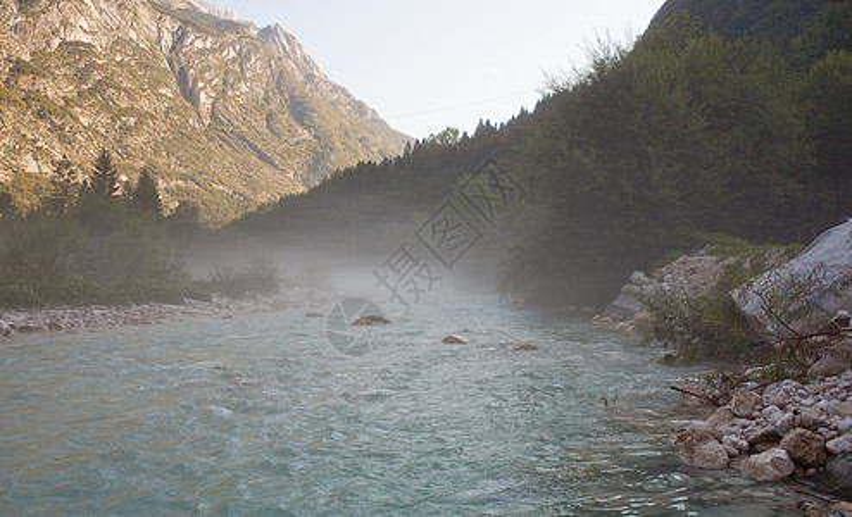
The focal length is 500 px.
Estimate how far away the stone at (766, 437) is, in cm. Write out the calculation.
Edges: (747, 440), (780, 435)
Actual size: about 31.4 cm
Size in pixels = sqrt((780 - 747)^2 + (440 - 435)^2) = 33 px
Distance from the camera = focal length * actual size / size in pixels = 500 * 31.4 / 33 = 475.8 cm
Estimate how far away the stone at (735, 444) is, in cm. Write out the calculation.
Edges: (722, 437), (749, 448)
Actual size: about 27.4 cm
Size in pixels = sqrt((749 - 722)^2 + (448 - 437)^2) = 29 px
Distance from the camera = focal length * actual size / size in pixels = 500 * 27.4 / 29 = 472.4 cm
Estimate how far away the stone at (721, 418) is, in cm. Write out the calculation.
Edges: (709, 425), (728, 408)
Actual size: about 27.7 cm
Size in pixels = sqrt((728 - 709)^2 + (425 - 408)^2) = 25 px
Distance from the camera = focal length * actual size / size in pixels = 500 * 27.7 / 25 = 554.0 cm
